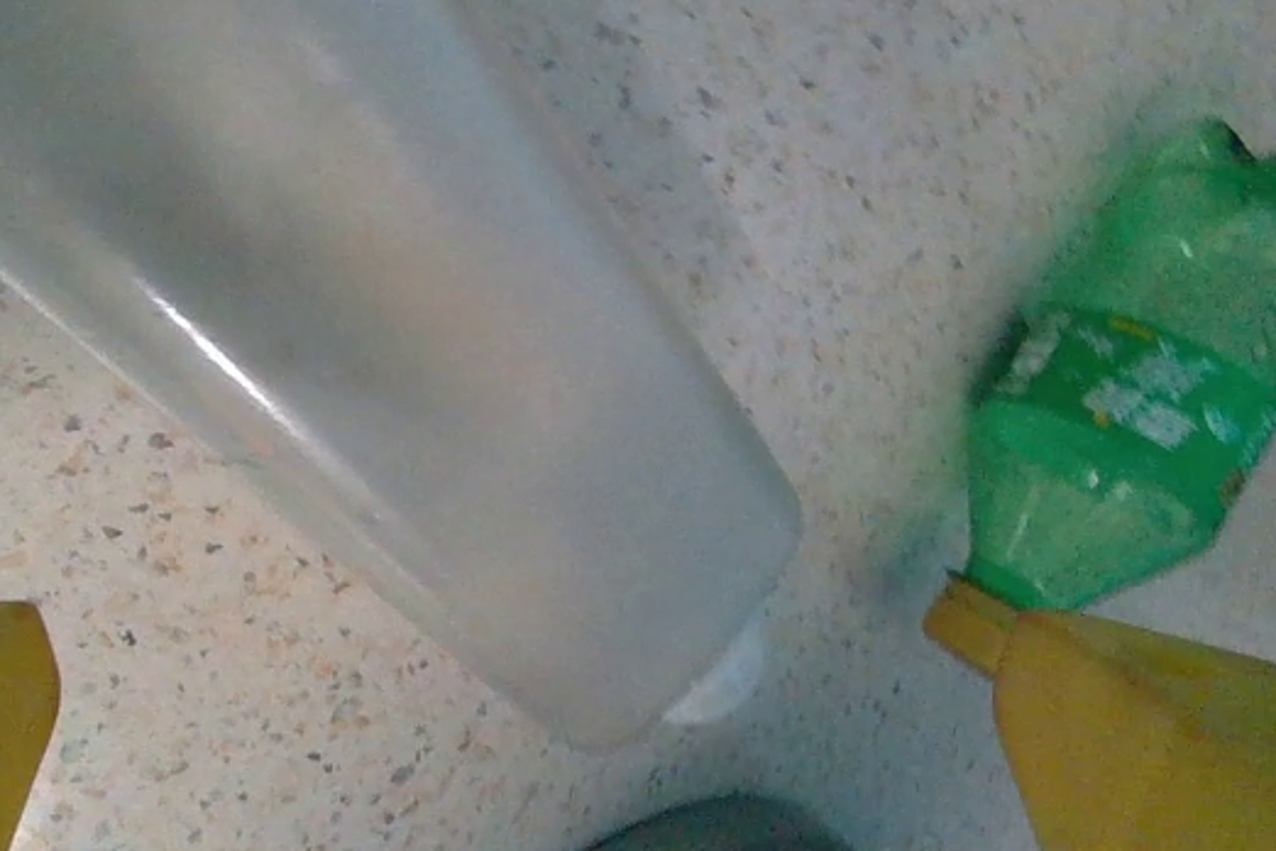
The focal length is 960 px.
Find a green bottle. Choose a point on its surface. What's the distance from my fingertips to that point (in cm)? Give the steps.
Where the fingertips would meet: pixel (521, 661), depth: about 9.3 cm
Green bottle: pixel (1125, 416), depth: about 22.8 cm
Ahead = object depth - fingertip depth = 22.8 - 9.3 = 13.5 cm
Right of the fingertips: about 14.8 cm
Down from the fingertips: about -0.9 cm
Total distance = sqrt(ahead^2 + right^2 + down^2) = sqrt(13.5^2 + 14.8^2 + (-0.9)^2) = 20.1 cm
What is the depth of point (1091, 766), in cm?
7.9
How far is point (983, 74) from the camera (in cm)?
23.5
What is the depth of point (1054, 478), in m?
0.237
